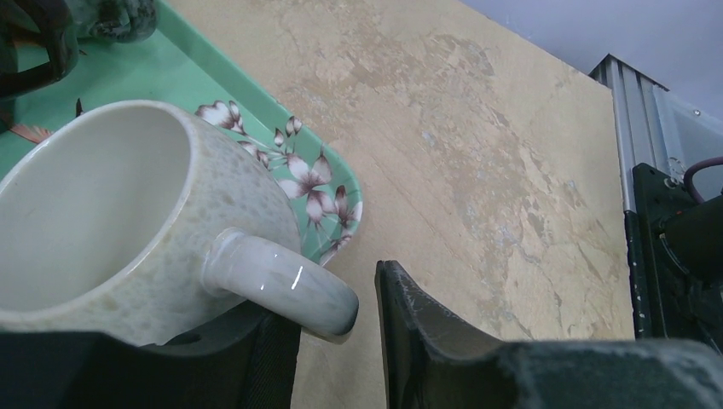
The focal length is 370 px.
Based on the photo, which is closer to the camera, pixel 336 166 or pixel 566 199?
pixel 336 166

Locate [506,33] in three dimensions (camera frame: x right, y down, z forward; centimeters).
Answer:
(17.0, -21.3, 44.5)

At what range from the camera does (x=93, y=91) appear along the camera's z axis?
8.80 inches

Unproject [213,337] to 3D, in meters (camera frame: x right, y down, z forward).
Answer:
(-0.033, 0.028, 0.078)

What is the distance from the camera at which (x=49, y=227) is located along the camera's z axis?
0.419 feet

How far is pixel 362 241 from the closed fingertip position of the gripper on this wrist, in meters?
0.092

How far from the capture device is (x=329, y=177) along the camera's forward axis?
246mm

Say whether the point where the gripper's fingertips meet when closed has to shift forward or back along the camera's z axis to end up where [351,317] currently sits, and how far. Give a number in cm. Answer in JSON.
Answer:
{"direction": "back", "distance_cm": 4.4}

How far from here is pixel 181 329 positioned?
0.331 feet

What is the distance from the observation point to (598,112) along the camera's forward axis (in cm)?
42.9

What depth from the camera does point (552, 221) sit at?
0.310m

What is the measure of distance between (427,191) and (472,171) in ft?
0.175

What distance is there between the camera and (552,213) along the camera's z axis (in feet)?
1.034

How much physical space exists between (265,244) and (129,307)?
37mm

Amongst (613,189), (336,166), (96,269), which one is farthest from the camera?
(613,189)

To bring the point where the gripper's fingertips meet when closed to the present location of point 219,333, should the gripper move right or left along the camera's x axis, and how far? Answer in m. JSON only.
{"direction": "left", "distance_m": 0.025}

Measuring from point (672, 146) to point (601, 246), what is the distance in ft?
0.739

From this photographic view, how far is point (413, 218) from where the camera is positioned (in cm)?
26.3

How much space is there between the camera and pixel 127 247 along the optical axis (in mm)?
139

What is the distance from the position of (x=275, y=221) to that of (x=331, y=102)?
0.185 meters

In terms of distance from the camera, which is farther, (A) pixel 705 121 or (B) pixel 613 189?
(A) pixel 705 121

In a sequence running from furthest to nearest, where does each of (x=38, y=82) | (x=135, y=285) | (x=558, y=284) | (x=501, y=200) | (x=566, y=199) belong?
(x=566, y=199), (x=501, y=200), (x=558, y=284), (x=38, y=82), (x=135, y=285)

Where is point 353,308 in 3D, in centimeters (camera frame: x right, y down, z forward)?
(-0.4, 2.9, 10.4)

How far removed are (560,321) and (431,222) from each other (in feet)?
0.384

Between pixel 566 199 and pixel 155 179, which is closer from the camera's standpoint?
pixel 155 179

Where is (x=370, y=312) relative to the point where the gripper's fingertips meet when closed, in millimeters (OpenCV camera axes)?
(10, 37, 71)

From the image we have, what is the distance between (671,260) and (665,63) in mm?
321
